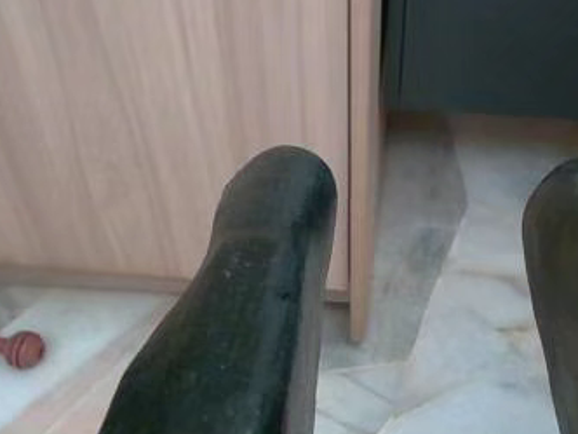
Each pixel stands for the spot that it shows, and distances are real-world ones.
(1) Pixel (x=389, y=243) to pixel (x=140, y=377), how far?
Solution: roughly 35.9 inches
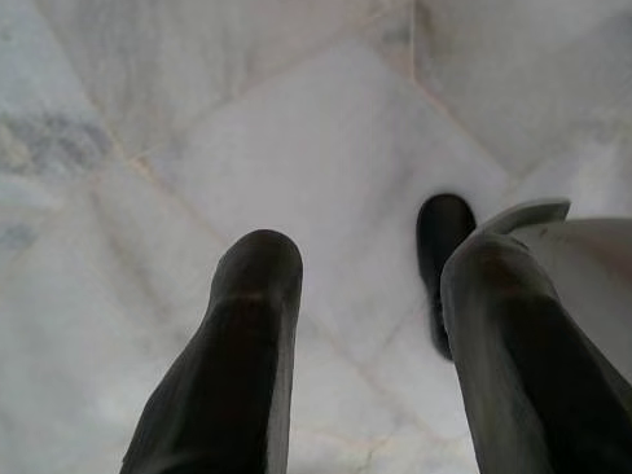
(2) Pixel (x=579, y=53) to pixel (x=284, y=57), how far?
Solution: roughly 13.3 inches
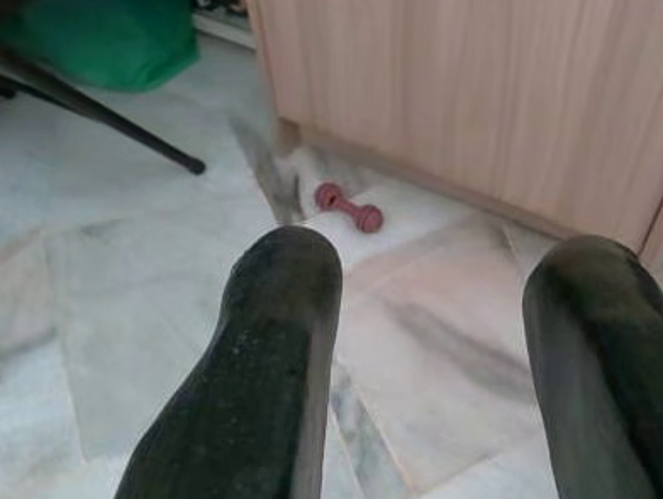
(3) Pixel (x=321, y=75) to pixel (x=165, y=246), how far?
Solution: roughly 13.0 inches
